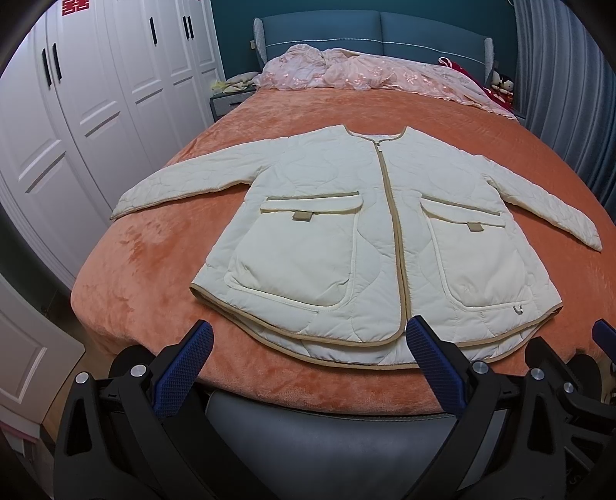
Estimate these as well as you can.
Which is the far one, pixel [342, 435] or pixel [375, 94]?
pixel [375, 94]
Which is at a greater distance from the camera, pixel [343, 432] or pixel [469, 369]?
pixel [343, 432]
between pixel [330, 289] and pixel [320, 375] which is further from camera
pixel [330, 289]
depth from camera for pixel [505, 272]
Report lengths in centimeters. Leave out the unit.
21.3
In three-dimensional space, how far apart are pixel [375, 94] and pixel [469, 369]? Report lengths in centimeters. Leave out the unit.
131.0
